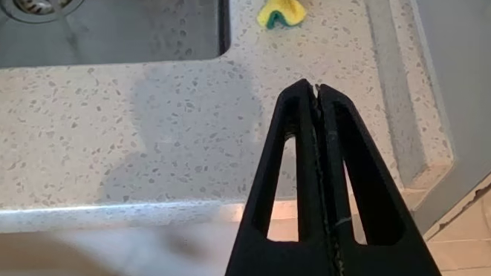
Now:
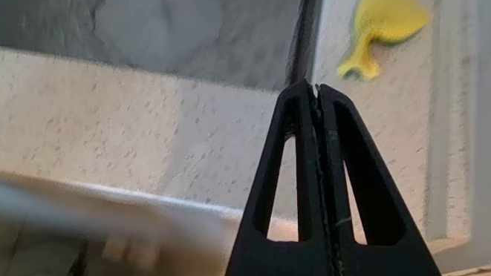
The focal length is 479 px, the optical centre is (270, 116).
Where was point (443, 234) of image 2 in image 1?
[423, 165]
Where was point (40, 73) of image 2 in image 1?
out of view
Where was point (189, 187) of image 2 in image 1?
[100, 190]
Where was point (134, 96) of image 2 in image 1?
[18, 100]
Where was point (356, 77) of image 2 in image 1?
[282, 24]
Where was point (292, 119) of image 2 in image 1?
on the gripper
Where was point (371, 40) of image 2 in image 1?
out of view
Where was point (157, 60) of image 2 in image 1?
hidden
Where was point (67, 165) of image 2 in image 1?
out of view
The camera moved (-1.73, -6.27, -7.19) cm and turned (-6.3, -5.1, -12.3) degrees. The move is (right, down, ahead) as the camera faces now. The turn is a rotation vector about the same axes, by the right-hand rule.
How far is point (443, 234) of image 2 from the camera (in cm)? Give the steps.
In image 1: (423, 165)
Lens distortion: small
With the camera's turn undone = (423, 165) rotated by (6.3, 5.1, 12.3) degrees = (461, 150)
Disparity in y = 150 - 234 = -84 px
Pixels from centre = 150 - 116 = 34 px
Depth = (focal length * move down - pixels from centre * move ahead) / disparity = (479 * (-6.27) - 34 * (-7.19)) / (-84) = (-3003.33 - (-244.46)) / (-84) = -2758.87 / (-84) = 32.8 cm
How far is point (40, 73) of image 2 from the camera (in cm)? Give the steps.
In image 1: out of view, so can't triangulate
Depth: about 40.8 cm
